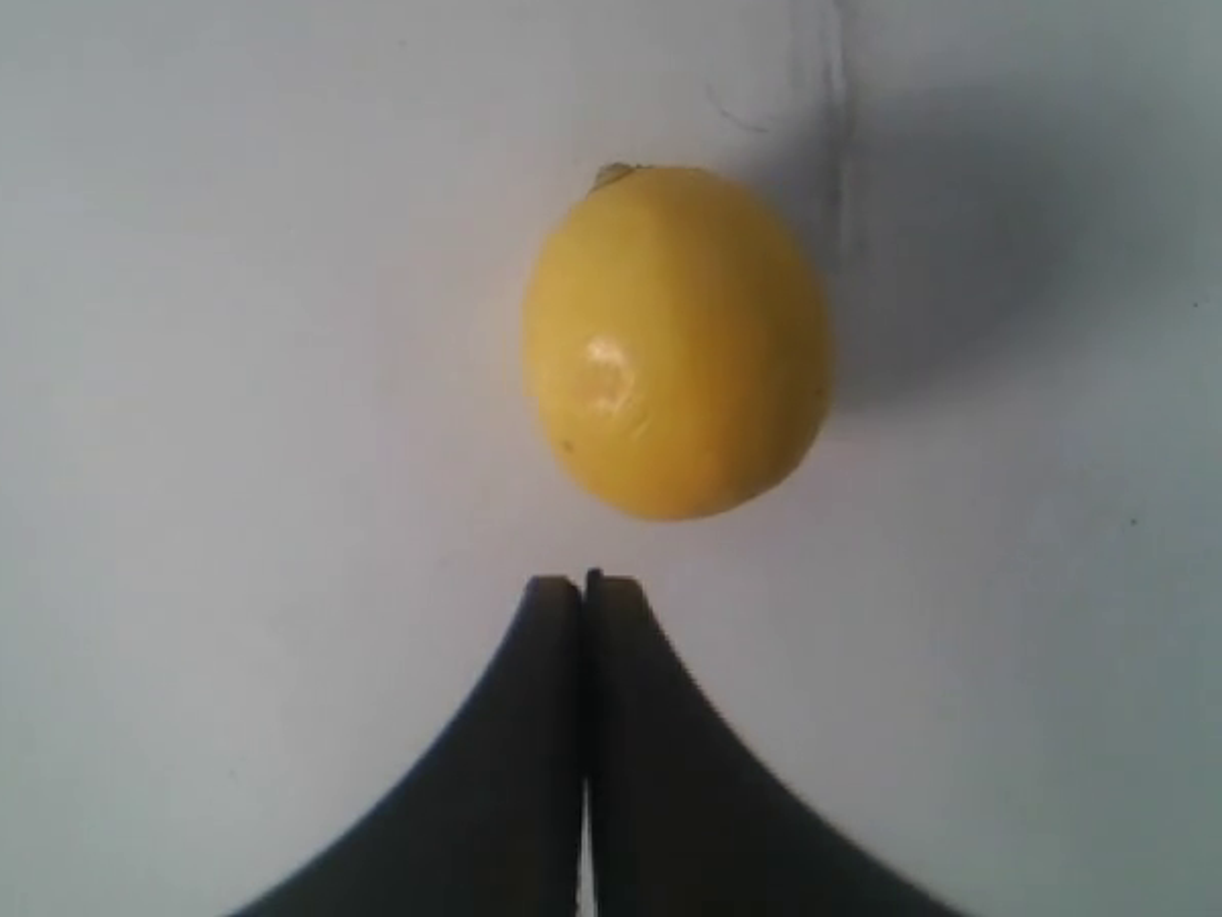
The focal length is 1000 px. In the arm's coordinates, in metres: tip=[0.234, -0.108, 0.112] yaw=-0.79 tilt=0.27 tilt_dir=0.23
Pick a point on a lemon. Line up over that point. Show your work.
Lemon: at (678, 356)
Where the gripper would land: (509, 472)
Offset right in the image ≈ 0.023 m
Offset up in the image ≈ 0.031 m
Image right, in the arm's axes = (cos(yaw), sin(yaw)) = (cos(-0.79), sin(-0.79)) = (0.704, -0.710)
Image up, in the arm's axes = (-sin(yaw), cos(yaw)) = (0.710, 0.704)
Move = offset right × image right + offset up × image up = 0.023 × (0.704, -0.710) + 0.031 × (0.710, 0.704) = (0.038, 0.005) m
Goal = tip + move = (0.234, -0.108) + (0.038, 0.005) = (0.272, -0.103) m
Distance to move = √(0.038² + 0.005²) = 0.038 m
Lined up already (within 0.02 m)? 0.038 ≥ 0.02, so no
